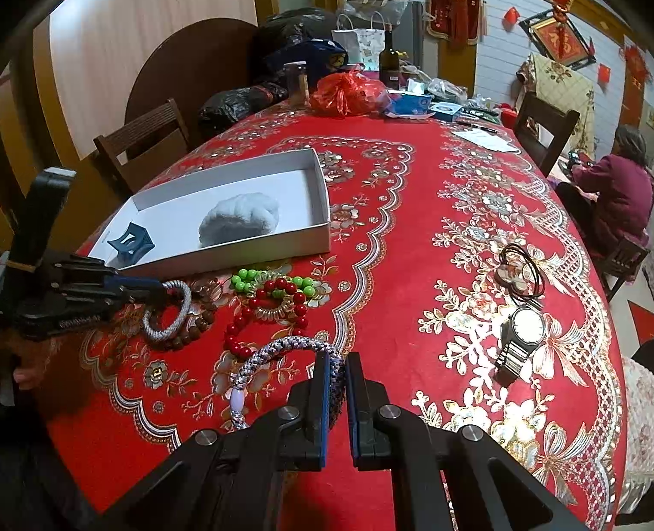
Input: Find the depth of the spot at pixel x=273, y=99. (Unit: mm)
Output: 1025
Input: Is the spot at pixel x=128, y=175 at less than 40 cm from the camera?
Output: no
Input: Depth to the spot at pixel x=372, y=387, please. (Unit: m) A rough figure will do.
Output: 0.08
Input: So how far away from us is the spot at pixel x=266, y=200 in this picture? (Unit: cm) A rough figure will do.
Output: 25
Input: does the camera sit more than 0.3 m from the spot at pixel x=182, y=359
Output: no
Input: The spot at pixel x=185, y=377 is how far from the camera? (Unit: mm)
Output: 174
